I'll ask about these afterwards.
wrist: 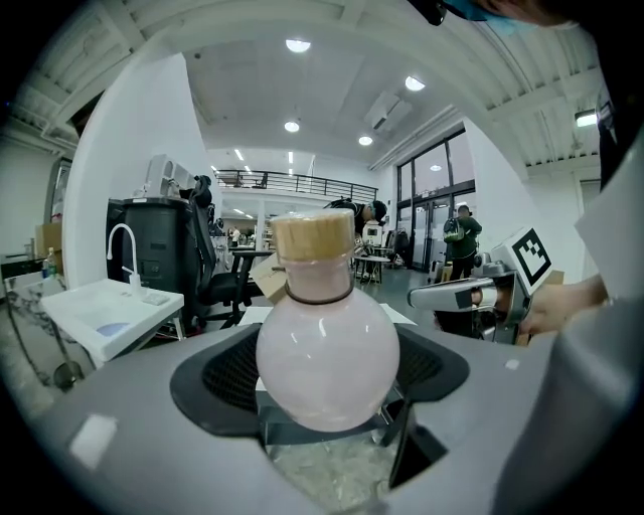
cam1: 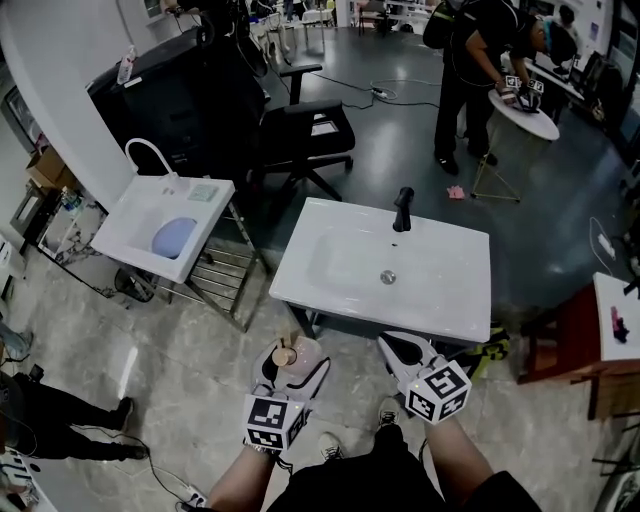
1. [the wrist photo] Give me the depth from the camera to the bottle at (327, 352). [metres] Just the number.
0.05
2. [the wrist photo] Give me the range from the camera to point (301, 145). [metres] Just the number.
5.33
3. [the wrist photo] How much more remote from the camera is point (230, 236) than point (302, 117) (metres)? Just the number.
1.24
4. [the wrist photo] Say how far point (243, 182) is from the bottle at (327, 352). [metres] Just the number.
7.02
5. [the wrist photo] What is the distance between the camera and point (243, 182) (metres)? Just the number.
5.47
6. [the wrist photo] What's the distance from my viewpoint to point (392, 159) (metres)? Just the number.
5.34
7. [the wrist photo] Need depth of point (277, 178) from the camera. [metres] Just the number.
5.65
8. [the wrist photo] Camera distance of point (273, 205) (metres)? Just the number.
5.56
